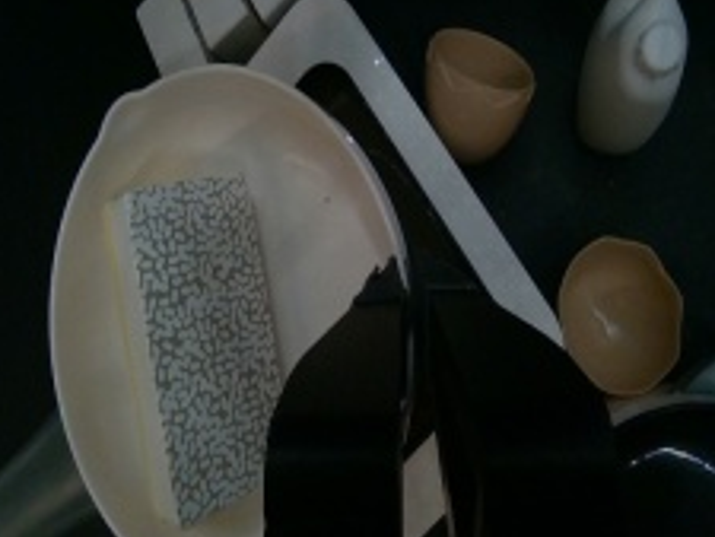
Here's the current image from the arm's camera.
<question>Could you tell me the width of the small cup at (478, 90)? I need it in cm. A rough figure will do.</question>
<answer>4</answer>
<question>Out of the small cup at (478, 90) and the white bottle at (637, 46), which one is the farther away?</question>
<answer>small cup</answer>
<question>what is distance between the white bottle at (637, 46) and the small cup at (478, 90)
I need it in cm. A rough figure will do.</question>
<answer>6</answer>
